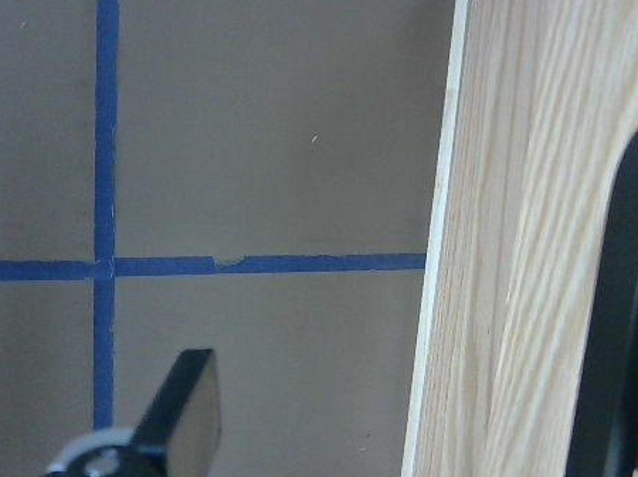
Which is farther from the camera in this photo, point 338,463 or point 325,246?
point 338,463

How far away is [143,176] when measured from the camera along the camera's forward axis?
341 millimetres

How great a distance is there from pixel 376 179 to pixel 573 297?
166 millimetres

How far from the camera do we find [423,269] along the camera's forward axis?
0.394 metres

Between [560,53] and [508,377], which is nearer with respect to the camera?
[560,53]

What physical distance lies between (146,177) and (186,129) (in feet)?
0.103

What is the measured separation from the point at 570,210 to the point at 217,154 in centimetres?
18.8

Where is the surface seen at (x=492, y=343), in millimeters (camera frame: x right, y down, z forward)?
(85, 51, 320)

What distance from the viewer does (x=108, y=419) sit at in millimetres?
363

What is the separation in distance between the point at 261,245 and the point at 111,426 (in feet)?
0.405

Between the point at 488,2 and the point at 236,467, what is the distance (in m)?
0.291

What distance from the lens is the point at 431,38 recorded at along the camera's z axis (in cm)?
36.4

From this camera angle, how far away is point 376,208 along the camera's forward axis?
0.377 metres

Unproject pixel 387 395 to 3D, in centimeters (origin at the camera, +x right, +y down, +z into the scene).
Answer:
(4.2, 9.5, 40.5)

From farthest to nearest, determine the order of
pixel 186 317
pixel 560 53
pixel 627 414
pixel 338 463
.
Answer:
1. pixel 338 463
2. pixel 186 317
3. pixel 560 53
4. pixel 627 414

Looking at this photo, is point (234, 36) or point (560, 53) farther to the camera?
point (234, 36)

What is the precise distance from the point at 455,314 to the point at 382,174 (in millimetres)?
88

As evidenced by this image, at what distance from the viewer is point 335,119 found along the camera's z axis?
1.180ft

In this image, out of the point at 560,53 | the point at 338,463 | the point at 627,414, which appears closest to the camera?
the point at 627,414

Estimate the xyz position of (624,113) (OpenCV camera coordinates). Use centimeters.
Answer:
(9.8, -4.0, 20.5)

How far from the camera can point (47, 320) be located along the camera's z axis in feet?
1.130

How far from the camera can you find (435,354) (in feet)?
1.242

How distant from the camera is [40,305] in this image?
0.342 m
